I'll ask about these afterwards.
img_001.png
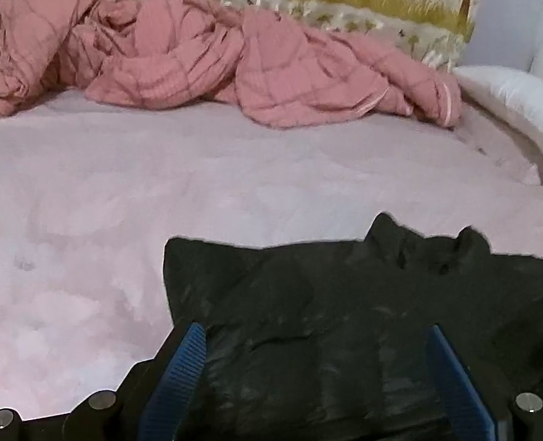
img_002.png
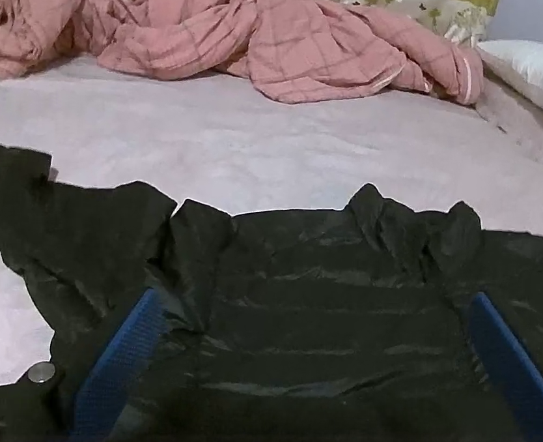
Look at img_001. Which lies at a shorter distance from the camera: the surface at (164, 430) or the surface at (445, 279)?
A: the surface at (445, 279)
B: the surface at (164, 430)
B
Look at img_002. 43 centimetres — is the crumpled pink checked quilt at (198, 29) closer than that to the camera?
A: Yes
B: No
B
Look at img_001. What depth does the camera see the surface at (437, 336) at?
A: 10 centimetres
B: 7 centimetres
A
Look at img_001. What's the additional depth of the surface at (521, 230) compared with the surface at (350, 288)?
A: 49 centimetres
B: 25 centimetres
B
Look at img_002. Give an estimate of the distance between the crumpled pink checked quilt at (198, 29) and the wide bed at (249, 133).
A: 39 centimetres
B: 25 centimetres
A
